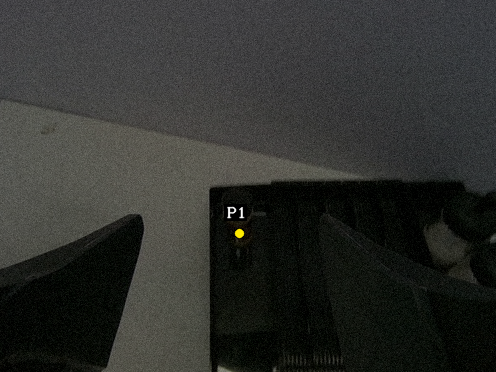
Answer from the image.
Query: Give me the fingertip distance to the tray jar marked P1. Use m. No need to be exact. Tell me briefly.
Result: The fingertips are 0.31 m from the tray jar marked P1.
